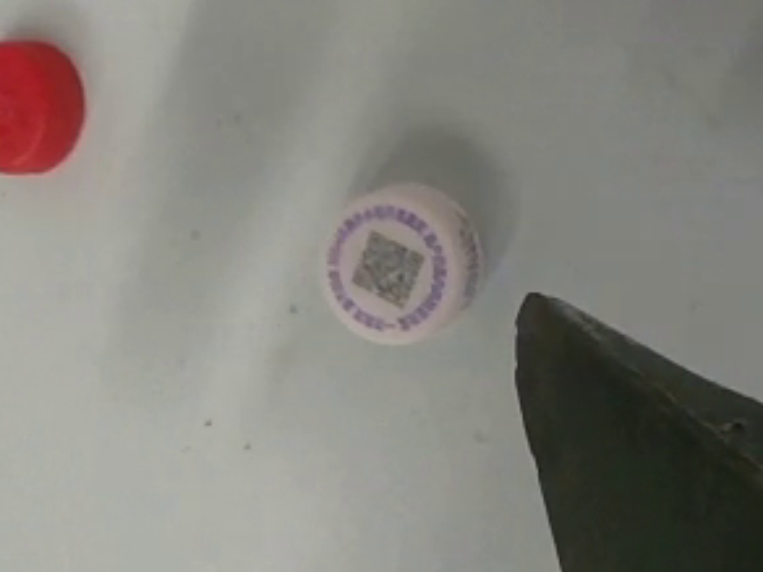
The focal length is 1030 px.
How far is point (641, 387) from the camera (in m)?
0.106
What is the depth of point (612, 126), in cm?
18.0
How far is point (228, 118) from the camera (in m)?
0.219
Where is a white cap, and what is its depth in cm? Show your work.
Position in the image: (406, 257)
Endpoints: (331, 299), (473, 228)
Size in the image = √((473 - 331)² + (299 - 228)²) = 159 px
Real size ≈ 3.0 cm
Distance from the camera = focal length × real size / size in the image = 1030 × 3.0 / 159 = 19.4 cm
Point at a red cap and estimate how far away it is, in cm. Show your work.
Position in the image: (22, 87)
Endpoints: (20, 40), (20, 173)
Size in the image = 173 - 40 = 133 px
Real size ≈ 3.1 cm
Distance from the camera = focal length × real size / size in the image = 1030 × 3.1 / 133 = 24.0 cm
